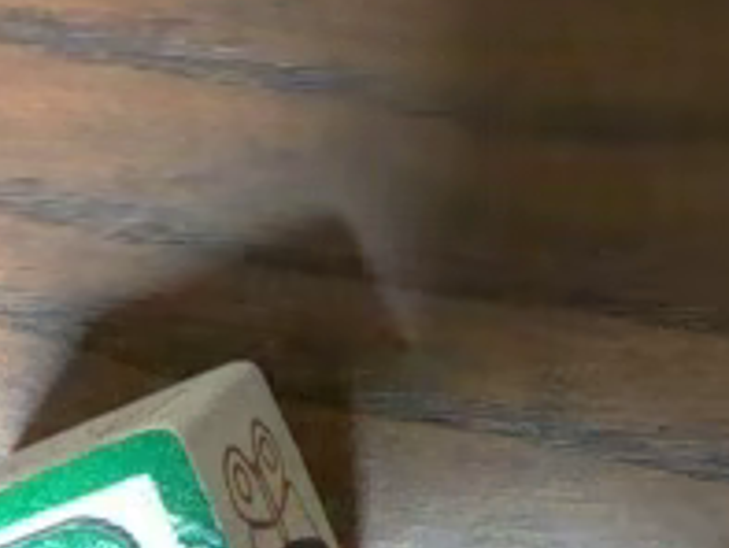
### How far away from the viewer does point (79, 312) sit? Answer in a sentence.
Point (79, 312) appears at a camera distance of 0.133 metres.

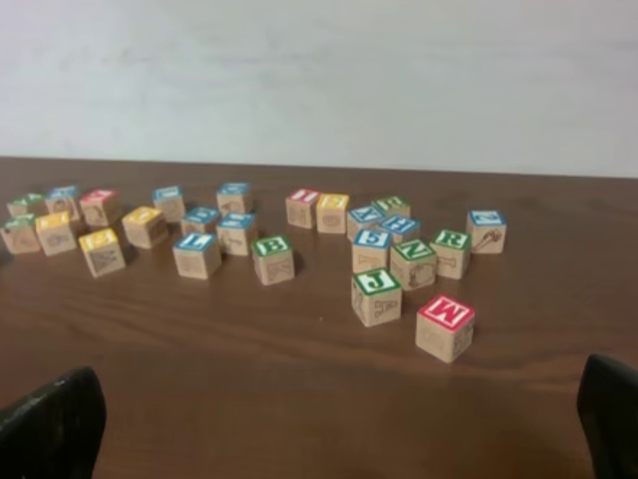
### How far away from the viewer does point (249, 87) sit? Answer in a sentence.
Point (249, 87) appears at a camera distance of 0.605 metres.

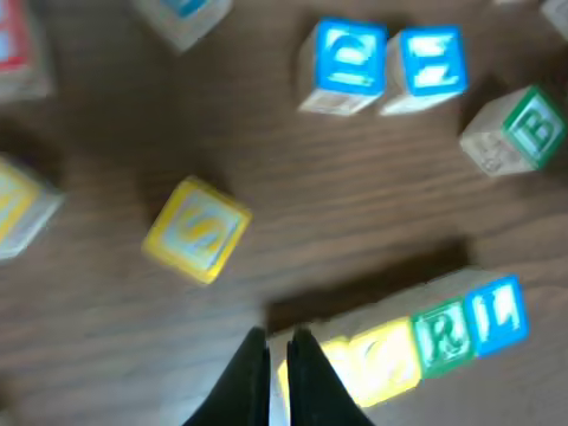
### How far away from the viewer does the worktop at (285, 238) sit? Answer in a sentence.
The worktop at (285, 238) appears at a camera distance of 0.186 metres.

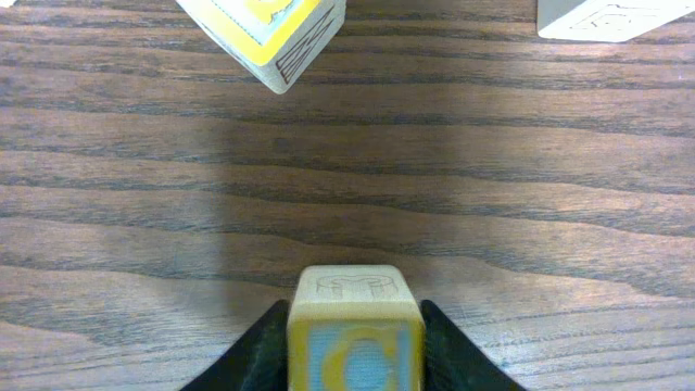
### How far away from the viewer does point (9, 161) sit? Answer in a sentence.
Point (9, 161) appears at a camera distance of 0.100 metres.

